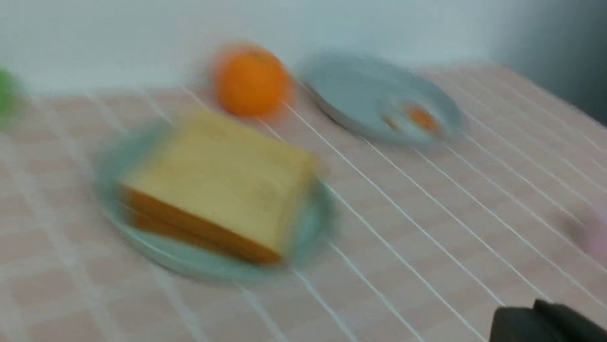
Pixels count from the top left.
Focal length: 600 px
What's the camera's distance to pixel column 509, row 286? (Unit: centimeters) 52.1 cm
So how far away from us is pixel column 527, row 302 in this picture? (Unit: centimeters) 50.9 cm
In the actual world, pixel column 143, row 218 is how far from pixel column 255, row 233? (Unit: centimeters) 8.6 cm
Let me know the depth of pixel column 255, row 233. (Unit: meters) 0.430 m
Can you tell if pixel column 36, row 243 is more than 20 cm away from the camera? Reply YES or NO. YES
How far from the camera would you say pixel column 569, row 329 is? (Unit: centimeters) 10.3 cm
